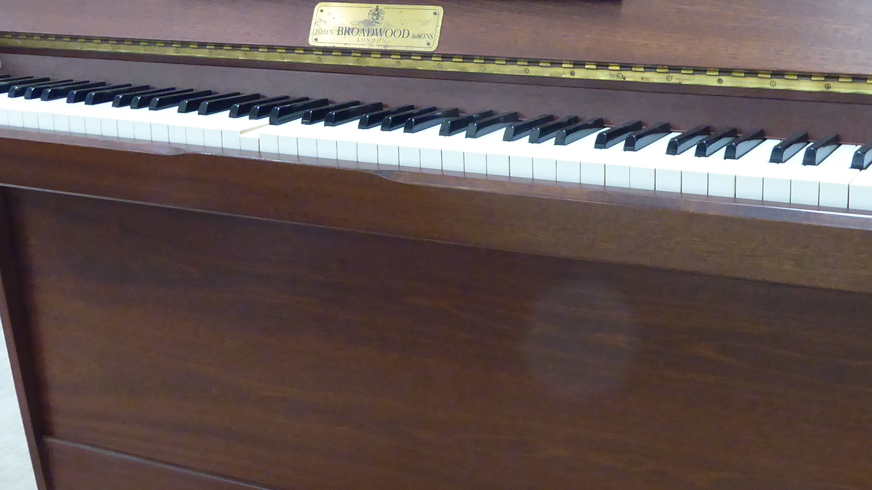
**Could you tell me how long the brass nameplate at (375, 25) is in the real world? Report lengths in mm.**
Approximately 154 mm.

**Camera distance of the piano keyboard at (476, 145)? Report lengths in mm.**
It's roughly 1953 mm from the lens.

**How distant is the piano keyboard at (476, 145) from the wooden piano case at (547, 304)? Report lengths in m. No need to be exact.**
The distance is about 0.31 m.

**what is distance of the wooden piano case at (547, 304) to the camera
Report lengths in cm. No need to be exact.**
219 cm from the camera.

